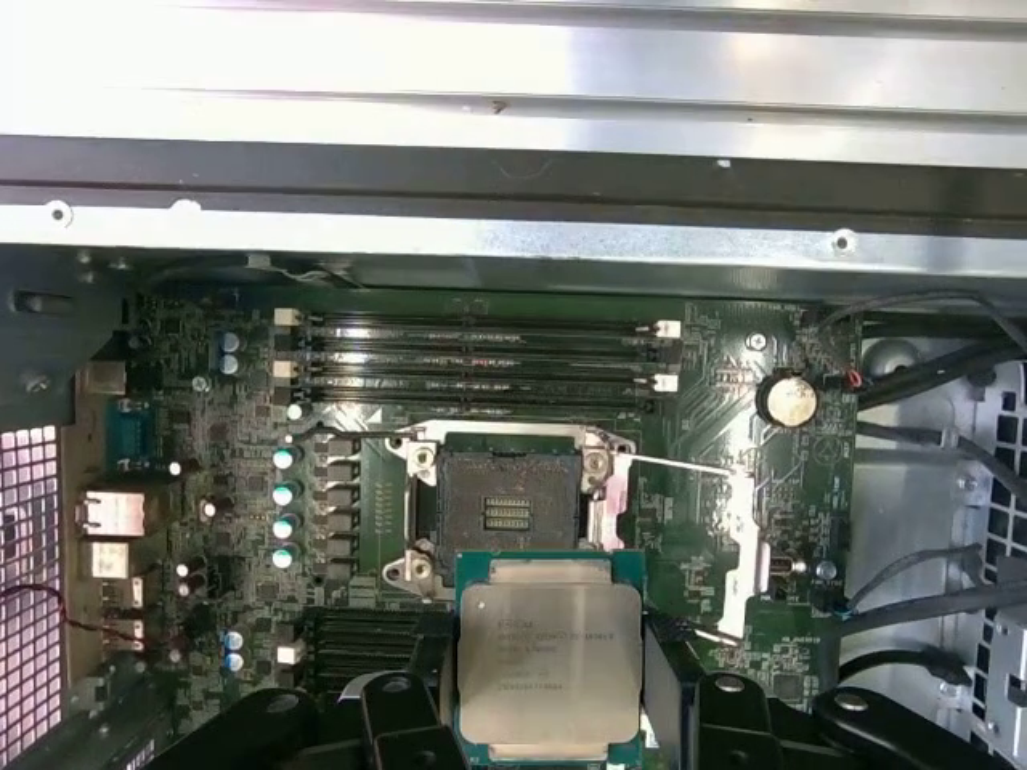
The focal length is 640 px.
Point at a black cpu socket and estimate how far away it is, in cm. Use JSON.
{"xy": [512, 507], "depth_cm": 26.3}
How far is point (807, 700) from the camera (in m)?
0.270
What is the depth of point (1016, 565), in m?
0.248
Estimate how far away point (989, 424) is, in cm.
27.2
